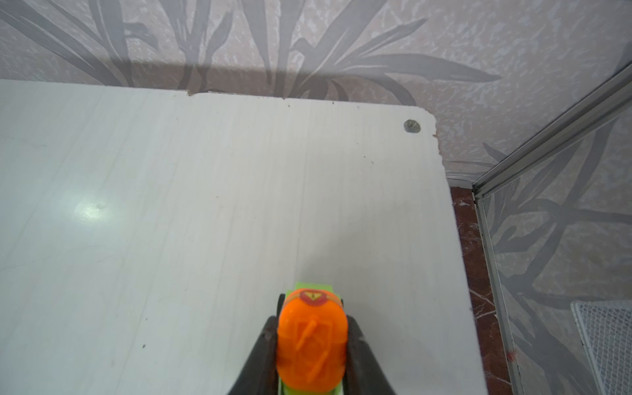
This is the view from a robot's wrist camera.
Camera distance of the top board @ (171, 205), in meters? Use a full sentence.
=> The top board @ (171, 205) is at a depth of 0.143 m.
is the spot at pixel (49, 330) behind the spot at pixel (533, 183) depth-wise
=> No.
how far away is the spot at pixel (143, 128) from the camera in this shot
Use meters. Use a full sentence.
=> Looking through the camera, the spot at pixel (143, 128) is about 0.168 m away.
So how far away from us is the spot at pixel (216, 317) in this picture, in meters? Use a full sentence.
=> In camera coordinates, the spot at pixel (216, 317) has a depth of 0.118 m.
Say which is more distant from the camera: the spot at pixel (91, 105) or the spot at pixel (240, 328). Use a full sentence.
=> Of the spot at pixel (91, 105) and the spot at pixel (240, 328), the more remote from the camera is the spot at pixel (91, 105).
I'd like the distance from the camera to the spot at pixel (510, 223). Use meters. Use a full sentence.
=> The spot at pixel (510, 223) lies at roughly 0.492 m from the camera.
